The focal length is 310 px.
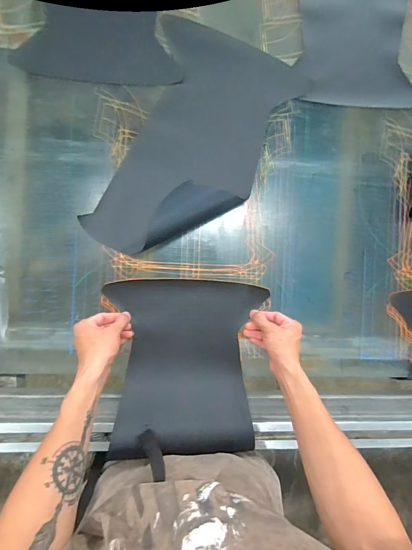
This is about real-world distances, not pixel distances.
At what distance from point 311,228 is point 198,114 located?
0.316 meters

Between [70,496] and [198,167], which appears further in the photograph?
[198,167]

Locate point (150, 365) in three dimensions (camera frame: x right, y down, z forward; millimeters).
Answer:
(-105, 171, 586)

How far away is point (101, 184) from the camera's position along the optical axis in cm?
58.0

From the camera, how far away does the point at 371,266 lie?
641 millimetres

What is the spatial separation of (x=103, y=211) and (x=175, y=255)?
0.514 ft

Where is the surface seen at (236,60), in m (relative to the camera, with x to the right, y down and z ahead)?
(0.059, -0.415, 0.603)

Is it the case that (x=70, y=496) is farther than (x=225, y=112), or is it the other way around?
(x=225, y=112)

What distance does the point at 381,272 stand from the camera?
2.106 feet

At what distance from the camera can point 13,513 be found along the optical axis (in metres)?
0.339

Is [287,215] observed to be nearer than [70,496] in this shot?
No

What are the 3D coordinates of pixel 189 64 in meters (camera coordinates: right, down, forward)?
(-0.031, -0.405, 0.600)

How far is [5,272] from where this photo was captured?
22.38 inches

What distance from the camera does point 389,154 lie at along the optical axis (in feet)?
2.118

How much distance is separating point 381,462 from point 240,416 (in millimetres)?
1404

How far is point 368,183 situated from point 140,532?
688 mm

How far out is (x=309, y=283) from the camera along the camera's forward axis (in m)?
0.629

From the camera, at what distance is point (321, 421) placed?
450mm

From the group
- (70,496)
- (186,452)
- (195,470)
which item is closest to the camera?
(70,496)

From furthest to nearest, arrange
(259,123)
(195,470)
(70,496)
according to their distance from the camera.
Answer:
(259,123), (195,470), (70,496)

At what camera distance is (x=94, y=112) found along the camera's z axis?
0.581 metres

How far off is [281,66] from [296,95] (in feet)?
0.201

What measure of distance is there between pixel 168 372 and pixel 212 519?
0.308 meters
